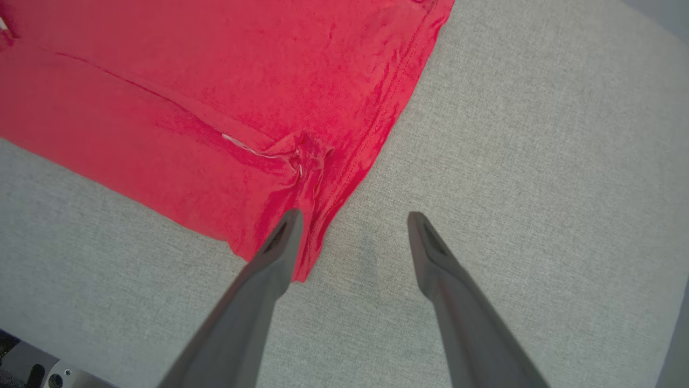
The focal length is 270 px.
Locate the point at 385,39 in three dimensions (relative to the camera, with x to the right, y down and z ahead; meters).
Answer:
(0.030, -0.108, 0.187)

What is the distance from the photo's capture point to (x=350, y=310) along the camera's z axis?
0.597 feet

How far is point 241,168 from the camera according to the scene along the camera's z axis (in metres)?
0.177

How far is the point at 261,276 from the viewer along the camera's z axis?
76 millimetres

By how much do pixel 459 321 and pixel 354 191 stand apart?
4.89 inches

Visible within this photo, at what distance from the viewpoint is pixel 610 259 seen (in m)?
0.196

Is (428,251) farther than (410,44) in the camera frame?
No

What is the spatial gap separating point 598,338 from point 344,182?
0.228m

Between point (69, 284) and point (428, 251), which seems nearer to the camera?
point (428, 251)

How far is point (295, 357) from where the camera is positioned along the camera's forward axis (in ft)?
0.593

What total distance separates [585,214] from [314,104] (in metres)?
0.219

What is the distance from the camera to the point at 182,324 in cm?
18.0

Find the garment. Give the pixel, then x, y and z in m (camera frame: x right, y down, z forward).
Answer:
(215, 107), at (-0.087, -0.058, 0.180)

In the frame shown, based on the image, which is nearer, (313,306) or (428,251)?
(428,251)

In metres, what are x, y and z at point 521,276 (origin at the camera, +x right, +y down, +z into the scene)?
(0.129, 0.061, 0.188)

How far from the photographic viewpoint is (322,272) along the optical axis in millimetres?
181

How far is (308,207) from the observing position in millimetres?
175

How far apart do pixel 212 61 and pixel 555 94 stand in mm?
255
